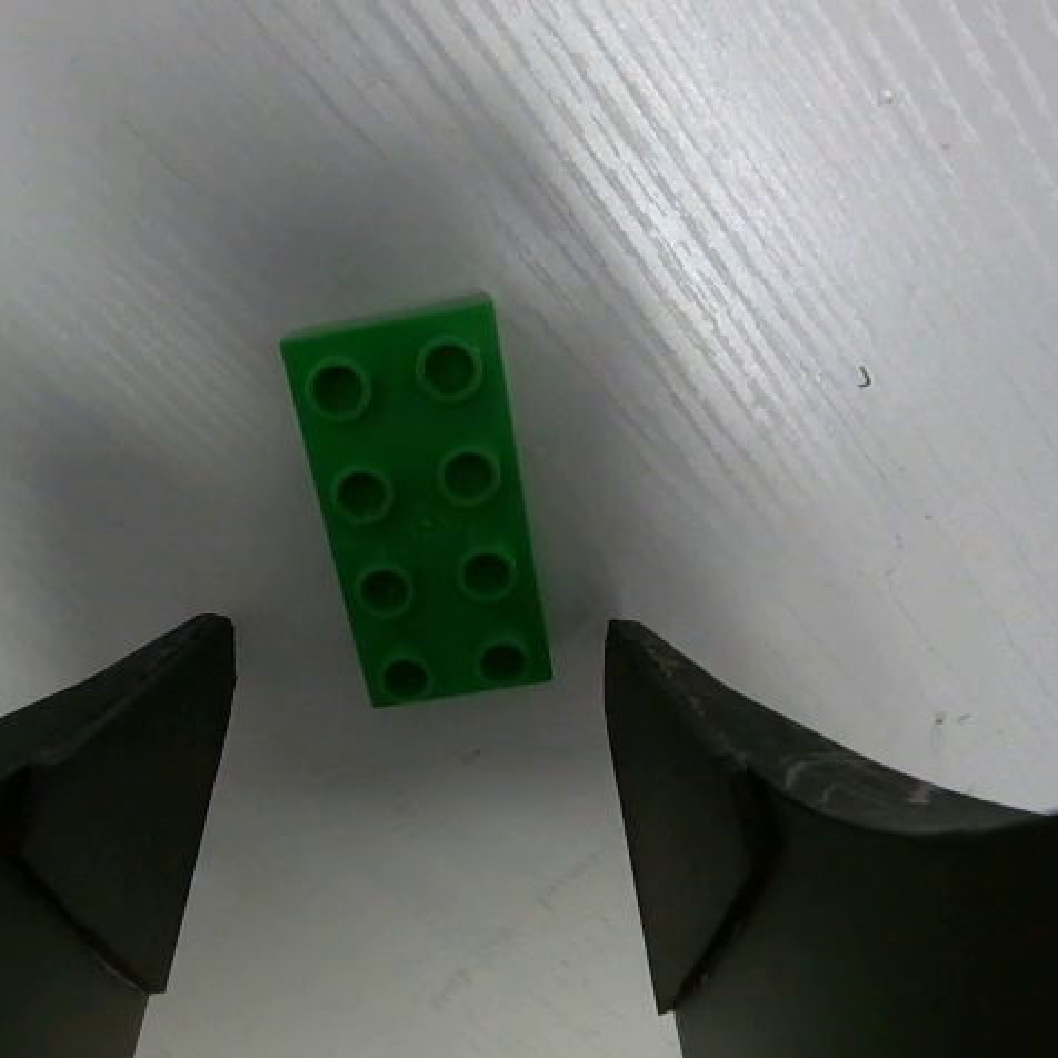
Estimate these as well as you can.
> What is the longest dimension of the green two-by-four brick @ 418,516? (Unit: cm)
6.1 cm
> For this image, determine the depth of the green two-by-four brick @ 418,516. (Unit: cm)
13.3 cm
> How wide does the green two-by-four brick @ 418,516 measure? (Unit: cm)
3.0 cm
